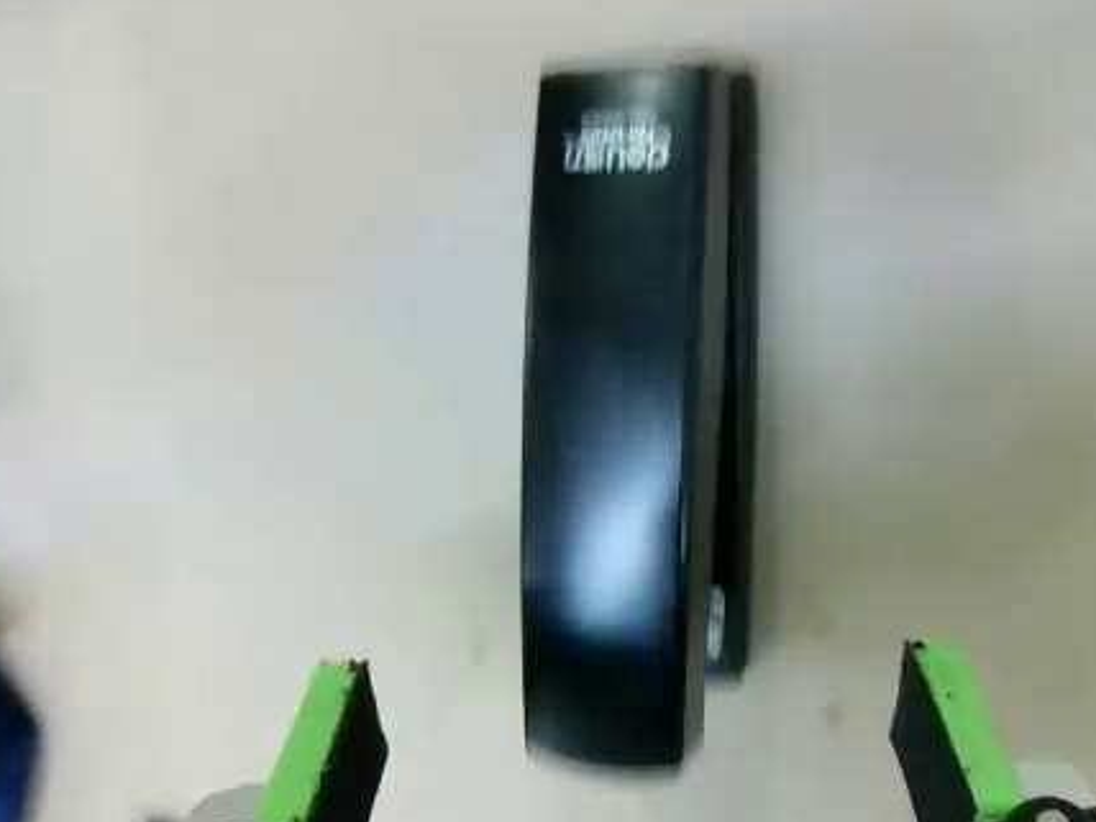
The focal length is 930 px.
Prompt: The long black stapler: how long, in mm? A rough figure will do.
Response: ~111 millimeters.

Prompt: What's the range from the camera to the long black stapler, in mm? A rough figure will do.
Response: ~137 millimeters.

